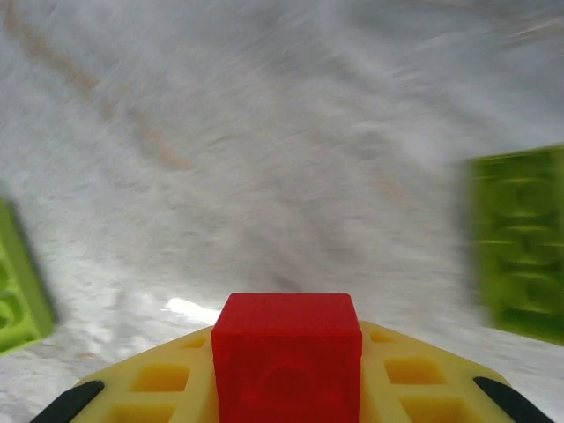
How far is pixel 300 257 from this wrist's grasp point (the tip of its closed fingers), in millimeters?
52

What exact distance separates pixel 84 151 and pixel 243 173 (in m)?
0.070

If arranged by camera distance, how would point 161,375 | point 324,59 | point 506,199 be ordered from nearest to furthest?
1. point 161,375
2. point 506,199
3. point 324,59

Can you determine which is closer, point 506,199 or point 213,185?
point 506,199

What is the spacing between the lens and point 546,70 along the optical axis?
5.20 inches

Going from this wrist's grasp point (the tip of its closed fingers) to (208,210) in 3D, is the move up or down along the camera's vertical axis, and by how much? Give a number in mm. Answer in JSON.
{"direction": "up", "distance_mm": 36}

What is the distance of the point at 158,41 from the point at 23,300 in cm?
12.0

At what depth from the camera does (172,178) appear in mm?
145

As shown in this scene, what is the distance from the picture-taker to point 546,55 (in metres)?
0.132

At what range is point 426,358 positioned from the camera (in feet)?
0.226

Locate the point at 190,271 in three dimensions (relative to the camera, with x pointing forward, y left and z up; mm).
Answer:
(146, 39, -25)

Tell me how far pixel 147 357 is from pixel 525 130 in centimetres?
15.2

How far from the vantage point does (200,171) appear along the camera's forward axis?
0.472ft

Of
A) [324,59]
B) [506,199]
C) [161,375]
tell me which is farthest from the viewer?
[324,59]

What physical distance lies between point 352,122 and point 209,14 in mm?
74

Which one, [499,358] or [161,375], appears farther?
[499,358]

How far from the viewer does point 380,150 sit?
13.8cm

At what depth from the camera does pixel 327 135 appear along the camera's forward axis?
5.48 inches

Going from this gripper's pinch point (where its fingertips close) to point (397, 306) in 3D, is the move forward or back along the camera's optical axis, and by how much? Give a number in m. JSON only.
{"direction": "forward", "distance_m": 0.047}

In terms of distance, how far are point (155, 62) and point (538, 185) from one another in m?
0.149

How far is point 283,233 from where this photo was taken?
0.467 feet

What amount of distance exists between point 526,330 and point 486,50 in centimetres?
10.5

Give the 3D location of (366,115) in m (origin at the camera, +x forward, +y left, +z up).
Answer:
(0.138, -0.033, 0.039)

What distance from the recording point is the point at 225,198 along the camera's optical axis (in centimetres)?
14.4

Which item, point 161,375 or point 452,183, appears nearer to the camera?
point 161,375

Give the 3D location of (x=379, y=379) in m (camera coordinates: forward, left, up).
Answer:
(0.063, -0.018, -0.031)

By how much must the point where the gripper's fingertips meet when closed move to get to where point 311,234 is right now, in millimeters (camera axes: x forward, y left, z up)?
(48, -11, 26)
